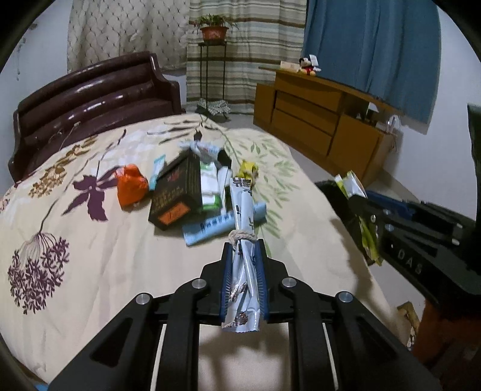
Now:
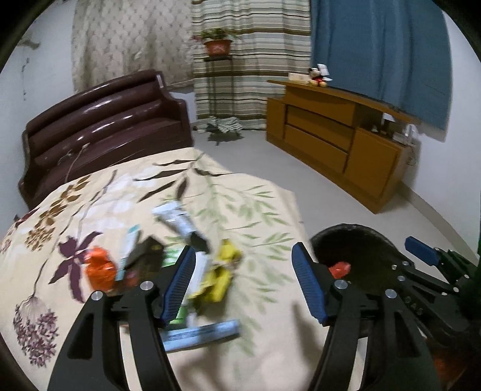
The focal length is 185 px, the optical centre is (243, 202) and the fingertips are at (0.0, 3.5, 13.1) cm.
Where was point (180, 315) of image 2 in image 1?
[216, 202]
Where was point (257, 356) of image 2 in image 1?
[282, 238]
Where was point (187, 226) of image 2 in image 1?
[215, 148]
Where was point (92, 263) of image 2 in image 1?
[128, 174]
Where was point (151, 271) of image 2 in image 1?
[194, 168]
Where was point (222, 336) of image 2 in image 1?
[254, 218]
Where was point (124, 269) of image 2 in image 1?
[156, 181]
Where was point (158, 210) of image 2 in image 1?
[183, 144]
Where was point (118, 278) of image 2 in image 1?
[150, 188]
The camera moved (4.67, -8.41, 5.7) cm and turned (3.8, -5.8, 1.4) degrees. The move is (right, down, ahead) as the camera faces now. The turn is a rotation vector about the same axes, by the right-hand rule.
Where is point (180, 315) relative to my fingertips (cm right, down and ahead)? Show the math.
Match in image 1: (216, 202)
Lens distortion: too large to triangulate
Estimated depth ~ 13.0 cm
Right of the camera ~ -5.4 cm
Down from the camera ~ 9.7 cm
From the fingertips = (right, down, depth) - fingertips = (-5.4, 9.7, 13.0) - (0.0, 3.5, 13.1) = (-5.4, 6.2, -0.1) cm
Would the fingertips close on that exact spot? no
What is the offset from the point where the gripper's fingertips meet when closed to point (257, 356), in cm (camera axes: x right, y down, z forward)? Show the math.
Match in image 1: (282, 238)
Lens distortion: too large to triangulate
Estimated depth ~ 11.5 cm
Right of the camera ~ 1.2 cm
Down from the camera ~ 13.0 cm
From the fingertips = (right, down, depth) - fingertips = (1.2, 13.0, 11.5) - (0.0, 3.5, 13.1) = (1.2, 9.5, -1.6) cm
Would the fingertips close on that exact spot? no
